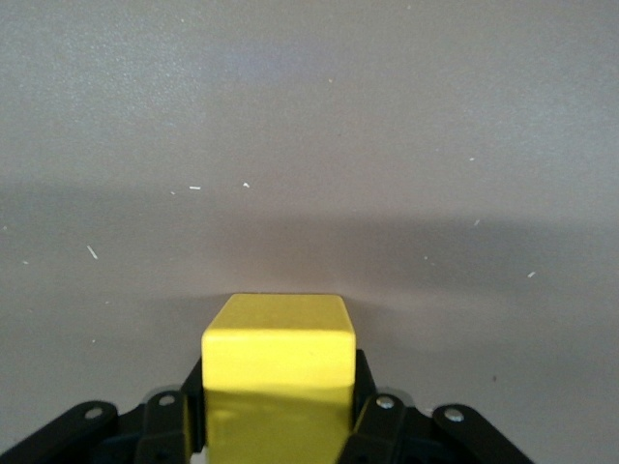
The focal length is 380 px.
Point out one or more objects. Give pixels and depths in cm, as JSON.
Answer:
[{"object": "yellow block", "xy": [279, 353], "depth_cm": 12.0}]

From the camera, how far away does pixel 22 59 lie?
14.5 centimetres

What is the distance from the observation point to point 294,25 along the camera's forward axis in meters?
0.14

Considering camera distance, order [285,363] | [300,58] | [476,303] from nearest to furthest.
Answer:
[285,363]
[300,58]
[476,303]

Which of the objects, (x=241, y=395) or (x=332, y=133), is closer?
(x=241, y=395)

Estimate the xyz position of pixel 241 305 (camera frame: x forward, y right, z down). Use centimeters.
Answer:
(14.7, -2.8, 2.9)

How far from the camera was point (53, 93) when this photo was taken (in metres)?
0.15

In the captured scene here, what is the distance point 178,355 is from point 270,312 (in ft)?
0.20

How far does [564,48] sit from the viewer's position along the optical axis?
145mm

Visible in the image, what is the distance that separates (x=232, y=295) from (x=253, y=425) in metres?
0.06

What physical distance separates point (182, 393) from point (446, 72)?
15.2cm

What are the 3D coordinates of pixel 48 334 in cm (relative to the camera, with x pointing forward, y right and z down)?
(16.8, -11.9, 4.6)

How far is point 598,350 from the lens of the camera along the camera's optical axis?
17.1 centimetres

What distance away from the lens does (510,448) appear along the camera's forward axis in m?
0.09

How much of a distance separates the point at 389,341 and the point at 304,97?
0.11 metres

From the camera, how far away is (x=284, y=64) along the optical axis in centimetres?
14.6

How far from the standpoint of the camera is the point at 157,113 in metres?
0.15

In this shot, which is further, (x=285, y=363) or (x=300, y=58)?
(x=300, y=58)
